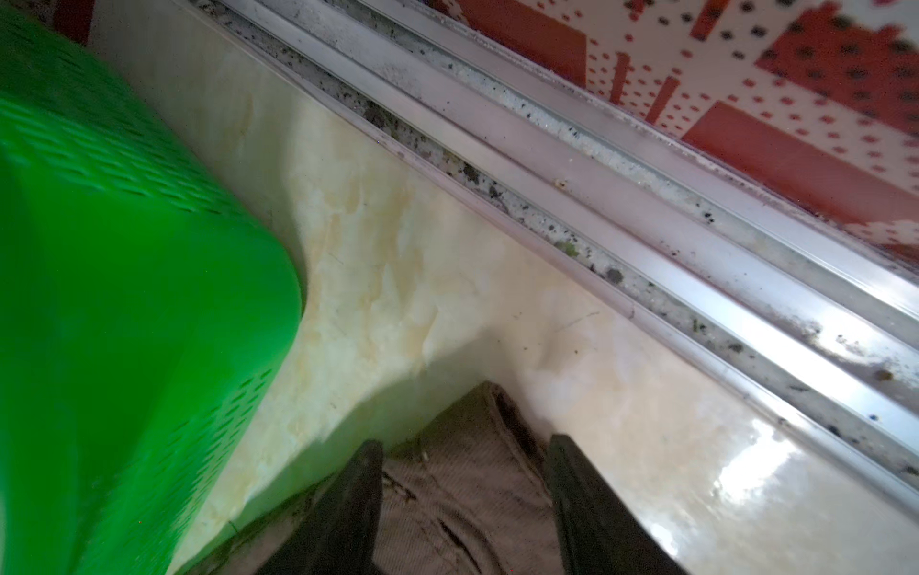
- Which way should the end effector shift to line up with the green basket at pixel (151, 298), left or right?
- It's left for the green basket.
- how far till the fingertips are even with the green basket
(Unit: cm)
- Roughly 1.0 cm ahead of the tips.
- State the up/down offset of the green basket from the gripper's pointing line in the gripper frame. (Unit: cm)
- You need 4.7 cm up.
